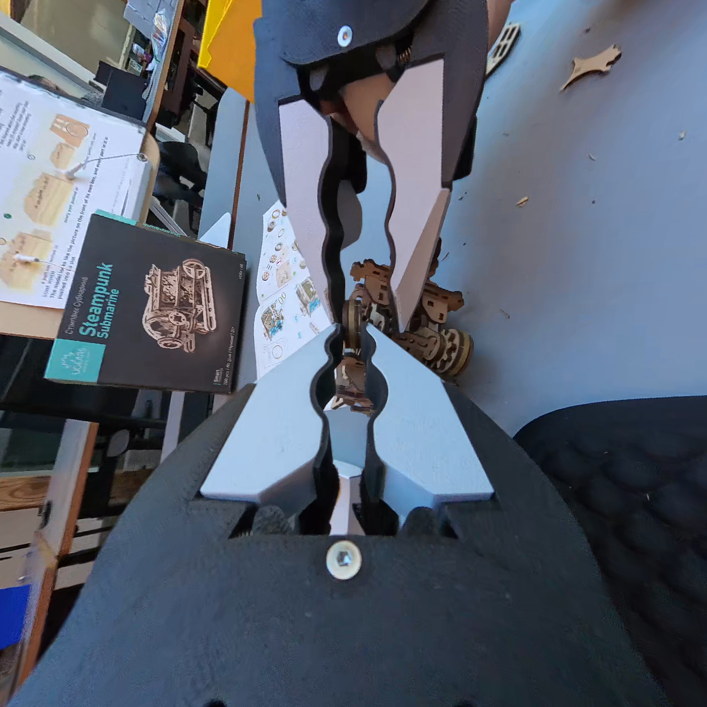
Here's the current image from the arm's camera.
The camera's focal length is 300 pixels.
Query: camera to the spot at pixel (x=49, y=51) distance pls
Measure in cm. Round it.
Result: It's about 348 centimetres away.
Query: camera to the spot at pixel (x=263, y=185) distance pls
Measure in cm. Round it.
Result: It's about 46 centimetres away.
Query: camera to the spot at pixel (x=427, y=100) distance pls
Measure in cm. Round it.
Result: It's about 11 centimetres away.
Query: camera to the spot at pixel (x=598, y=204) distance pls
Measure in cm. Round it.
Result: It's about 16 centimetres away.
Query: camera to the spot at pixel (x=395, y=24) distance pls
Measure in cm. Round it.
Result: It's about 10 centimetres away.
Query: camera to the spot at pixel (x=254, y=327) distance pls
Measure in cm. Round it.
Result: It's about 37 centimetres away.
